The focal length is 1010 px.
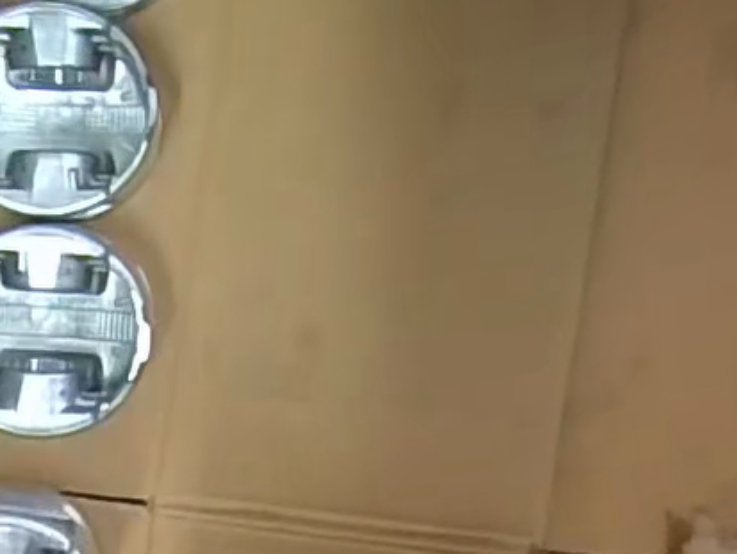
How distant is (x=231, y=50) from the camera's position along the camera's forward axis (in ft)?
1.845

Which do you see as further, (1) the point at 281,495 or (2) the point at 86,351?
(1) the point at 281,495

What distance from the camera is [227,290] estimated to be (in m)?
0.575

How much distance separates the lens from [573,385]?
2.019 ft

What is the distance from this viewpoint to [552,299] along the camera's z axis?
2.005 feet

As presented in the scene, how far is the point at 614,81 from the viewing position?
0.614 meters

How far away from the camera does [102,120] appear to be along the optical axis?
20.34 inches

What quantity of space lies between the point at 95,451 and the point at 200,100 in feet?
0.670

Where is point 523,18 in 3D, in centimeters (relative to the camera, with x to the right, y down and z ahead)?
(9.2, -15.3, 61.3)

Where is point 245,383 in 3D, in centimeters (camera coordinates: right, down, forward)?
(-7.1, 6.1, 58.1)

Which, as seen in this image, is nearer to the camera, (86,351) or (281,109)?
(86,351)

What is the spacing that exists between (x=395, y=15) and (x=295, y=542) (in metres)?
0.316

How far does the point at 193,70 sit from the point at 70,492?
9.64 inches

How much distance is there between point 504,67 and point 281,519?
29.8 centimetres

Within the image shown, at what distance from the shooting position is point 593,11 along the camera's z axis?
61.2 centimetres

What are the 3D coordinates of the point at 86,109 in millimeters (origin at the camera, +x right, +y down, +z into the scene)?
(-146, -87, 515)

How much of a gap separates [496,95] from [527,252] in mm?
95

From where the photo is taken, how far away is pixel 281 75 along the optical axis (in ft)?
1.895

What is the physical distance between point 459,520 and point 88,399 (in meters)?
0.238

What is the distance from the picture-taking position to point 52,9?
1.546 ft
